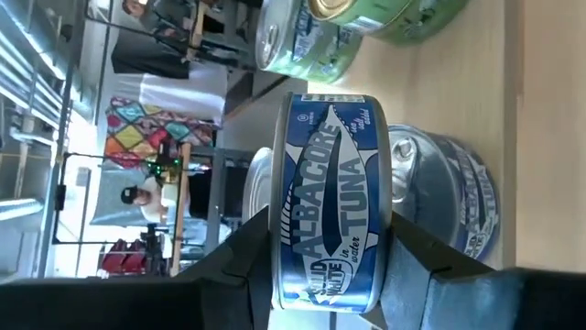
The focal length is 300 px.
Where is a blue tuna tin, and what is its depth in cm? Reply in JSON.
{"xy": [334, 215], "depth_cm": 8.0}
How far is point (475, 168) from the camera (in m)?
0.14
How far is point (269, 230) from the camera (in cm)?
8.3
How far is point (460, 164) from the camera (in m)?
0.13
